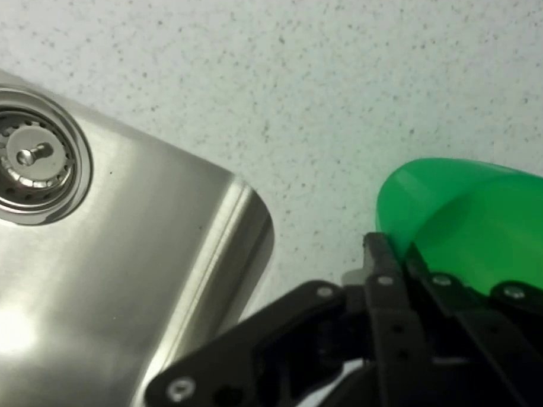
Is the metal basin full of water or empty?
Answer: The part of the basin in view looks empty, with no standing water.
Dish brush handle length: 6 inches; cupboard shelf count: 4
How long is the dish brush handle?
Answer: The dish brush handle is 6 inches long.
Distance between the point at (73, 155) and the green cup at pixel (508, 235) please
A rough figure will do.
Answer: 0.35 m.
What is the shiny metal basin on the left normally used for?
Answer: It is a sink, normally used for washing things such as dishes and hands.
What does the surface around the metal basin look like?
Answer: It is a pale countertop covered in small grey speckles.
